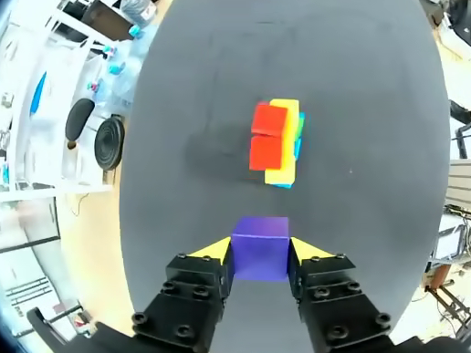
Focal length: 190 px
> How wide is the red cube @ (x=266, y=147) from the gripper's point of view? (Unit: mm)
29 millimeters
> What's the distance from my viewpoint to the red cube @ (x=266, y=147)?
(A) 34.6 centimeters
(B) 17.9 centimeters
(B)
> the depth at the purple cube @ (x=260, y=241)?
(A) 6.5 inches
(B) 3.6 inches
(B)
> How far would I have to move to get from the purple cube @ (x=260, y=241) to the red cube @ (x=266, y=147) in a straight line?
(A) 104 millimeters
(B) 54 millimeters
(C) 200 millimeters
(A)
